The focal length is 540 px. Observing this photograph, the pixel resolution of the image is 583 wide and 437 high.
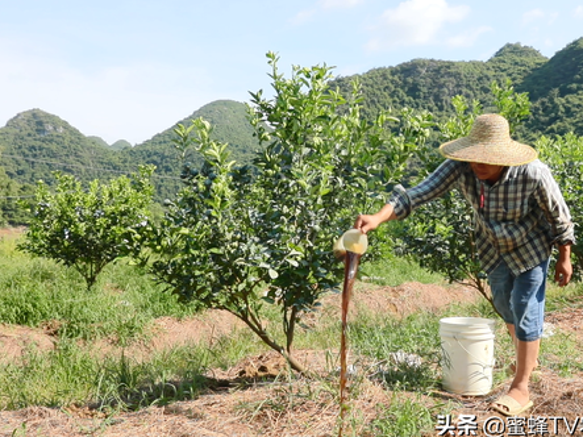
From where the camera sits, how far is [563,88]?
2147 inches

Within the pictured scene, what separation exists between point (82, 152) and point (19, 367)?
75917 mm

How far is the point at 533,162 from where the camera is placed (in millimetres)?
2896

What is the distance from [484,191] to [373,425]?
1.42 m

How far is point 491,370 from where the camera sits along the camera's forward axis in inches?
127

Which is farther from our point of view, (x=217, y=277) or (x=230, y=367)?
(x=230, y=367)

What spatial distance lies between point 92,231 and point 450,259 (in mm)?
5456

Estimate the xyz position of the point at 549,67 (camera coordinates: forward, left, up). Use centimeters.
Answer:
(6472, -3199, 1869)

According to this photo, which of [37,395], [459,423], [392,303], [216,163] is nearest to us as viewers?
[459,423]

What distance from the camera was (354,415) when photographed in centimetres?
279

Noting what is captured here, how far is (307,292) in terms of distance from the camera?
11.0ft

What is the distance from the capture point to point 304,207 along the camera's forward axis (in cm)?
339

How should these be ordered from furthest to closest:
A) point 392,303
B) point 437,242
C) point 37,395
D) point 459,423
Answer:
point 392,303
point 437,242
point 37,395
point 459,423

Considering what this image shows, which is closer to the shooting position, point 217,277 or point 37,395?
point 217,277

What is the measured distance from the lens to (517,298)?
2.99 metres

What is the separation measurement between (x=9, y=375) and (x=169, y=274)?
2240 mm

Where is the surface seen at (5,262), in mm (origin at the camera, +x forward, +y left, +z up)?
(14277, 7345, -1134)

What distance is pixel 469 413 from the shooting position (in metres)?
2.90

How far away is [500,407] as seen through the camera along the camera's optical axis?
111 inches

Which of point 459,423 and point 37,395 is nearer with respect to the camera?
point 459,423

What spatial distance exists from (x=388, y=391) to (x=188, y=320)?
196 inches

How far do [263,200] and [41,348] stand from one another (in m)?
4.05

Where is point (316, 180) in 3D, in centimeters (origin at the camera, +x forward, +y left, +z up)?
(344, -16, 24)
